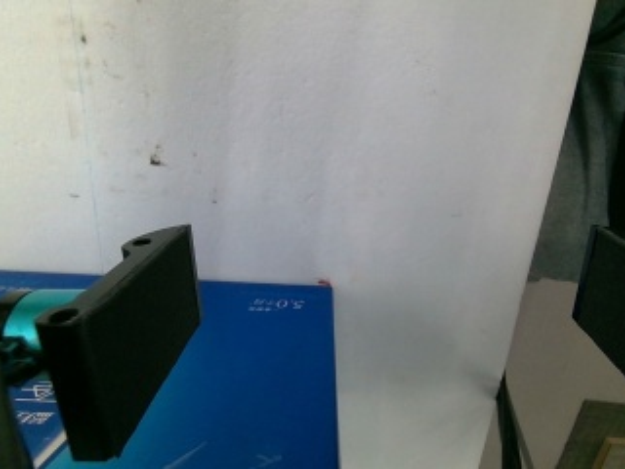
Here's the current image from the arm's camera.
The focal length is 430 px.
Which object has the greater depth, the surface at (616, 79) or the surface at (290, 315)?
(A) the surface at (290, 315) (B) the surface at (616, 79)
=> B
Can you tell how far the surface at (36, 59) is from the camera?
(A) 4.1 centimeters (B) 13.9 centimeters (C) 7.6 centimeters (D) 25.5 centimeters
=> D
From the camera, how far is the surface at (387, 188)?
(A) 27.7 centimeters (B) 41.8 centimeters (C) 18.3 centimeters
=> A
Of the surface at (217, 446) and the surface at (184, 147), which is a longer way from the camera?
(A) the surface at (184, 147) (B) the surface at (217, 446)
=> A
How far from the camera would you say the surface at (471, 83) is?
(A) 25.3 centimeters (B) 15.2 centimeters (C) 9.2 centimeters
=> A
